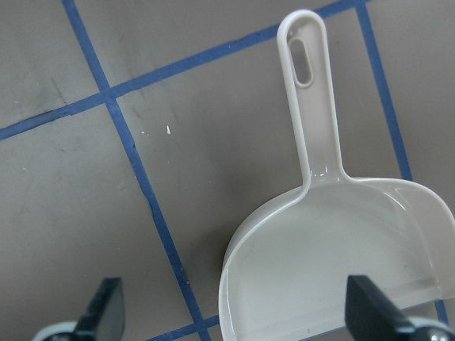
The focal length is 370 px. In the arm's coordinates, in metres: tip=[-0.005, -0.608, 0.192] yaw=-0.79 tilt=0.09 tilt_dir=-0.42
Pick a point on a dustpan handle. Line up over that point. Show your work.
Dustpan handle: at (316, 126)
Spot straight below the gripper: (206, 195)
Offset right in the image ≈ 0.078 m
Offset up in the image ≈ 0.063 m
Image right, in the arm's axes = (cos(yaw), sin(yaw)) = (cos(-0.79), sin(-0.79)) = (0.704, -0.710)
Image up, in the arm's axes = (-sin(yaw), cos(yaw)) = (0.710, 0.704)
Move = offset right × image right + offset up × image up = 0.078 × (0.704, -0.710) + 0.063 × (0.710, 0.704) = (0.100, -0.011) m
Target = tip + move = (-0.005, -0.608) + (0.100, -0.011) = (0.095, -0.619) m
Distance to move = √(0.100² + (-0.011)²) = 0.101 m
Lined up already (within 0.02 m)? 0.101 ≥ 0.02, so no
